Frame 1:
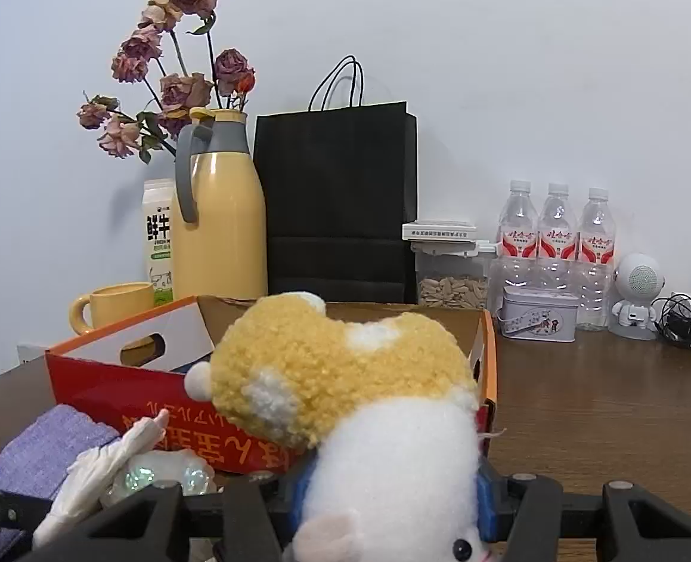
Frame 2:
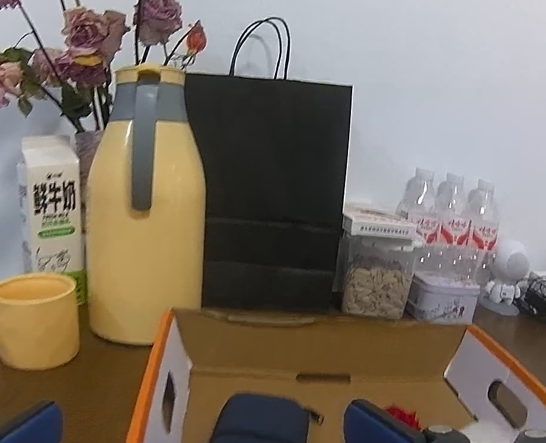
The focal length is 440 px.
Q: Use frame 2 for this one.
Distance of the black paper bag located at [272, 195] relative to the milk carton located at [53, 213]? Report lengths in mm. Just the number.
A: 294
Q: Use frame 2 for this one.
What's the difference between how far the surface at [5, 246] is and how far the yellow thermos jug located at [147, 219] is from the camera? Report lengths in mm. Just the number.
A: 235
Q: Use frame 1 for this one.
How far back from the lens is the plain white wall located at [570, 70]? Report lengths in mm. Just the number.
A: 616
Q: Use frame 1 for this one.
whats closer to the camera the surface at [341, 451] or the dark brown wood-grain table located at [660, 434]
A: surface at [341, 451]
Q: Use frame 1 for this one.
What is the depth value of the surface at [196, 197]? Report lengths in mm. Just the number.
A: 548
